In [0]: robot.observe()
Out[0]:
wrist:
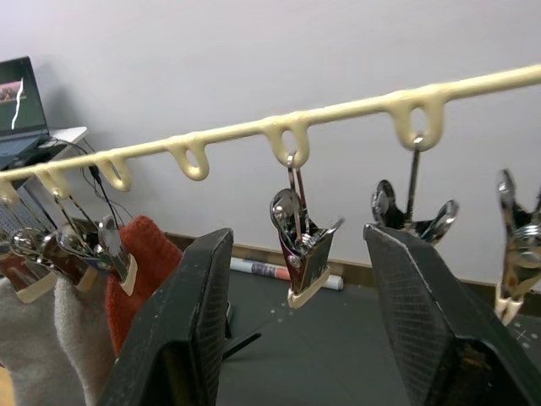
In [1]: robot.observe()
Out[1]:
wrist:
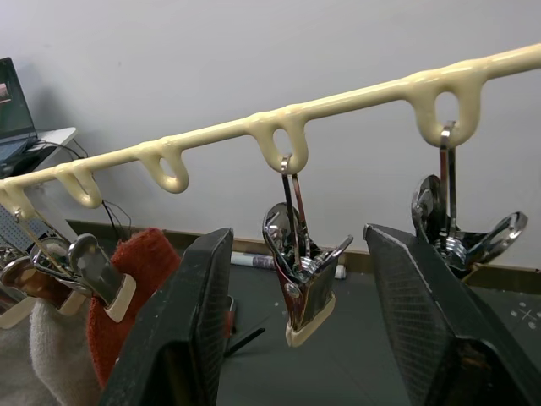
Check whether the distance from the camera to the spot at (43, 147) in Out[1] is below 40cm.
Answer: no
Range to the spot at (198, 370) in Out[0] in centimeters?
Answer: 6.3cm
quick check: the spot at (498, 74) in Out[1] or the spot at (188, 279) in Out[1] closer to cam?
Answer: the spot at (188, 279) in Out[1]
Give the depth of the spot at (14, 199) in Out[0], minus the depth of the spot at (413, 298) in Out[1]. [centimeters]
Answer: 12.1cm
